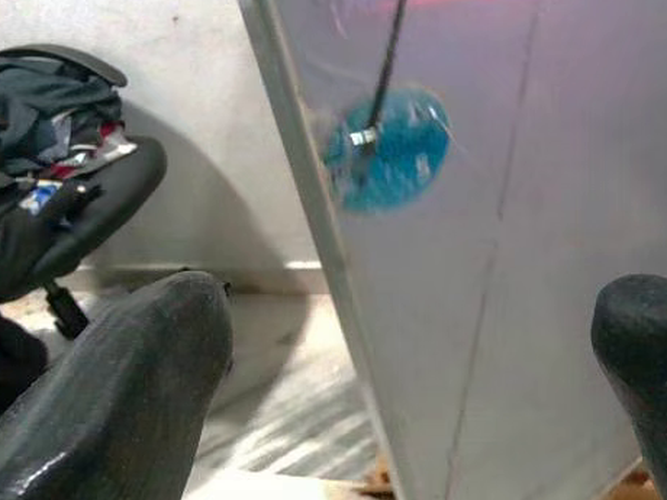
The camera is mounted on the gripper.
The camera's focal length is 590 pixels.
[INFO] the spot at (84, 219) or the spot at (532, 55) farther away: The spot at (84, 219)
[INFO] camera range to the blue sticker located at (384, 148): 312 millimetres
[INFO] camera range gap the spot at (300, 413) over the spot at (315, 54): 905 millimetres
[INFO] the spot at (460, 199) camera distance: 355 millimetres
